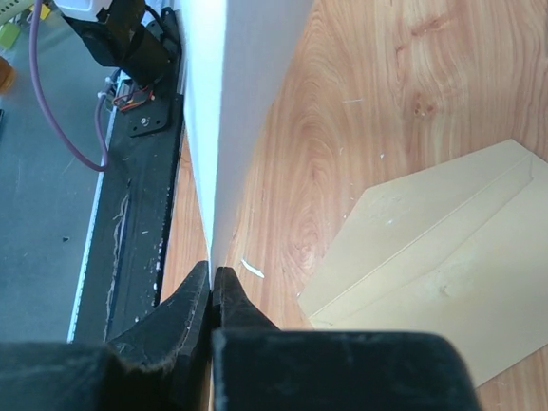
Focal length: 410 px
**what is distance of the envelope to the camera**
30.7 cm

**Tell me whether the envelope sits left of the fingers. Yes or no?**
No

